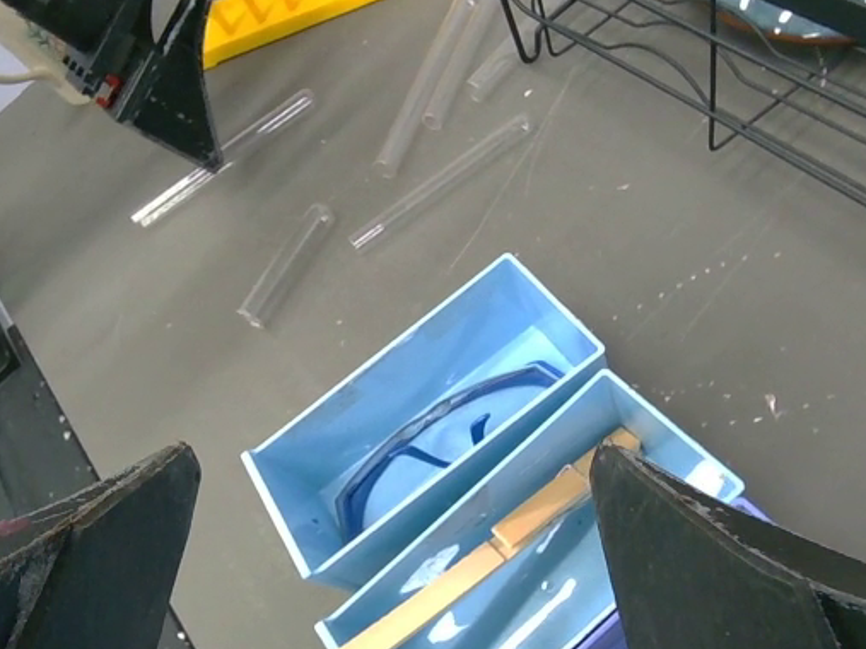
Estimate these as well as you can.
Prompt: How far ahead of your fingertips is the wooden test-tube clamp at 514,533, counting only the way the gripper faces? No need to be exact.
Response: 5cm

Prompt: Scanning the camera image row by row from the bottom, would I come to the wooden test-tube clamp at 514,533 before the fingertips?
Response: yes

